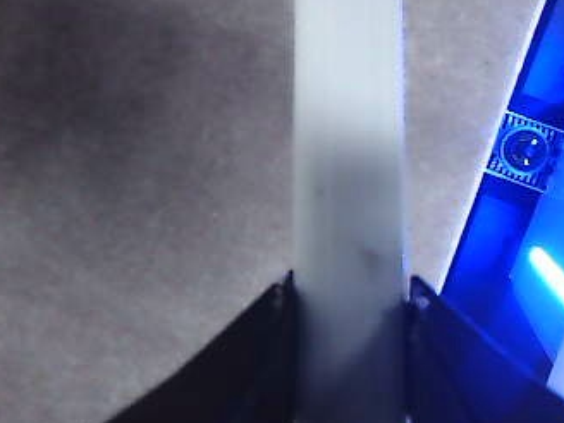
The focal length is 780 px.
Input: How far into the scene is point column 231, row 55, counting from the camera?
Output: 23.7 cm
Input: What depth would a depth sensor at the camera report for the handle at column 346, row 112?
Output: 11.7 cm
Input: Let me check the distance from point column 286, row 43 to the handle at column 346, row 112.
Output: 12.5 cm
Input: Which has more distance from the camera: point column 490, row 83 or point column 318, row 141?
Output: point column 490, row 83
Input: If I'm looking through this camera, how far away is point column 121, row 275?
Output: 24.7 cm
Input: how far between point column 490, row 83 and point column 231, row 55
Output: 8.0 cm
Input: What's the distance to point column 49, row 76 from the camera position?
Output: 24.1 cm
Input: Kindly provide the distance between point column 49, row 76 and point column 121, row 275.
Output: 6.4 cm
